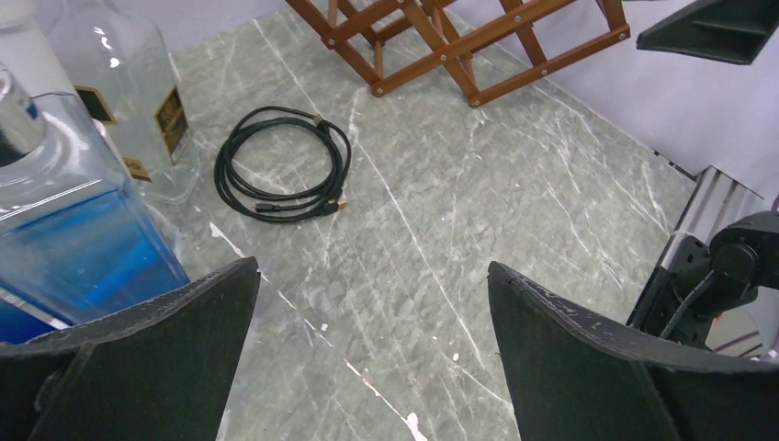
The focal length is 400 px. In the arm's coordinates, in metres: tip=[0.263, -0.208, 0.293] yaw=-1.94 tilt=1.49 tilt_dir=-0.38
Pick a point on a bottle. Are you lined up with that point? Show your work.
Bottle: at (107, 41)
Where the gripper would land if it went straight down: (330, 403)
Error right in the picture ~ -0.197 m
Error up in the picture ~ 0.204 m
Picture right, in the arm's axes = (cos(yaw), sin(yaw)) = (cos(-1.94), sin(-1.94)) = (-0.361, -0.933)
Picture up, in the arm's axes = (-sin(yaw), cos(yaw)) = (0.933, -0.361)
Move = error right * picture right + error up * picture up = -0.197 * (-0.361, -0.933) + 0.204 * (0.933, -0.361) = (0.261, 0.110) m
Target = tip + move = (0.263, -0.208) + (0.261, 0.110) = (0.524, -0.098) m
Length of the move = sqrt(0.261**2 + 0.110**2) = 0.283 m
Lined up (within 0.02 m)? 0.283 >= 0.02, so no
